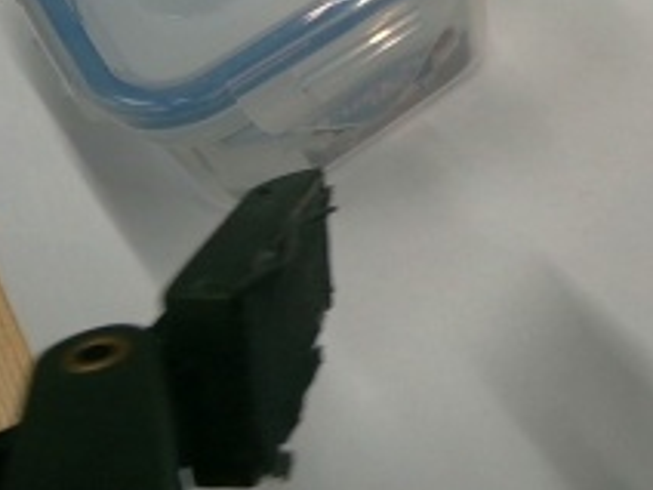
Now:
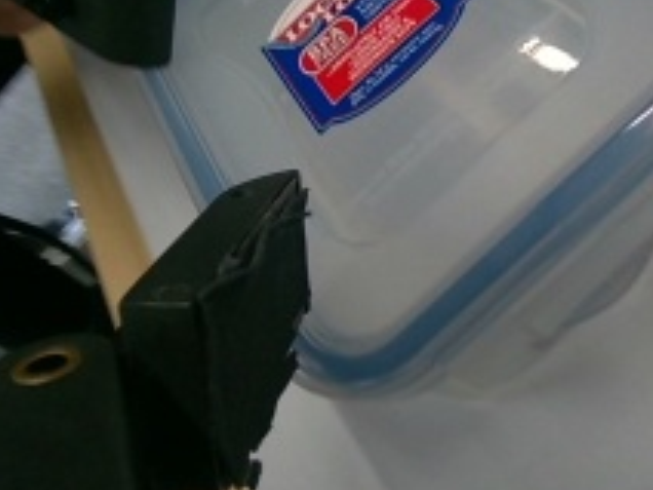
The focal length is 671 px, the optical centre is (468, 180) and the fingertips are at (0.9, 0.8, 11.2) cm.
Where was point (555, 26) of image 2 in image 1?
out of view
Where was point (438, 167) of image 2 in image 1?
out of view
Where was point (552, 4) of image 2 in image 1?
out of view
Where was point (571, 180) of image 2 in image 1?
out of view
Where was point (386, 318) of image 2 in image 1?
[186, 69]
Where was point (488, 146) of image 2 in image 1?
out of view
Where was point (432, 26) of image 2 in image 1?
out of view
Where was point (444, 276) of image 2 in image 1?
[243, 41]
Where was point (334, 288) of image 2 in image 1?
[140, 43]
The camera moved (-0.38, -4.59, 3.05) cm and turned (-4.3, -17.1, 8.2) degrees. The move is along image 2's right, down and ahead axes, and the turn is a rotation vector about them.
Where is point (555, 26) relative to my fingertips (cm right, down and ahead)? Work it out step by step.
Same point in image 1: out of view, so can't triangulate
Estimated depth ≈ 10.7 cm
Right of the camera = (x − centre x) × depth ÷ focal length = (555 − 468) × 10.7 ÷ 671 = 1.4 cm
Down from the camera = (y − centre y) × depth ÷ focal length = (26 − 180) × 10.7 ÷ 671 = -2.5 cm
Offset = (right, down, depth) − fingertips = (1.4, -2.5, 10.7) − (0.9, 0.8, 11.2) = (0.5, -3.3, -0.5) cm
Between the fingers? no
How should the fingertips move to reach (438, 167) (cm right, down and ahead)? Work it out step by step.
Same point in image 1: out of view, so can't triangulate
Estimated depth ≈ 10.6 cm
Right of the camera = (x − centre x) × depth ÷ focal length = (438 − 468) × 10.6 ÷ 671 = -0.5 cm
Down from the camera = (y − centre y) × depth ÷ focal length = (167 − 180) × 10.6 ÷ 671 = -0.2 cm
Offset = (right, down, depth) − fingertips = (-0.5, -0.2, 10.6) − (0.9, 0.8, 11.2) = (-1.4, -1.0, -0.6) cm
Between the fingers? maybe
